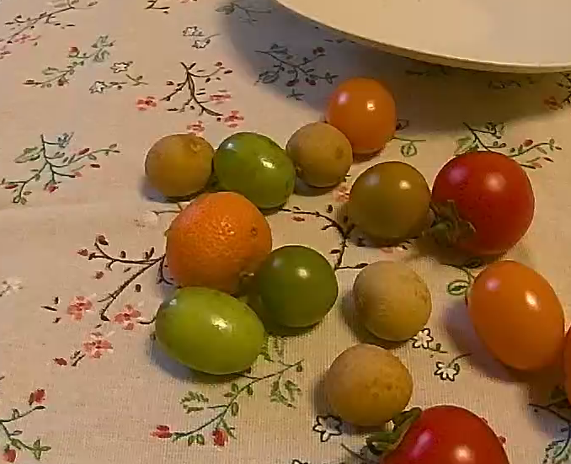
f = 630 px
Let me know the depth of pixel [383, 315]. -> 0.200 m
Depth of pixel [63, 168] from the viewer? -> 0.270 m
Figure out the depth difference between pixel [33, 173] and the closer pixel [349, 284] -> 0.041 m
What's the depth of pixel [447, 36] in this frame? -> 0.326 m
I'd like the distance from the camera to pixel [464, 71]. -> 0.308 m
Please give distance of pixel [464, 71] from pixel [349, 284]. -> 0.148 m
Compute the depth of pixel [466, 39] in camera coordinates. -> 0.324 m
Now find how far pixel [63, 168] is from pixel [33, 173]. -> 0.014 m
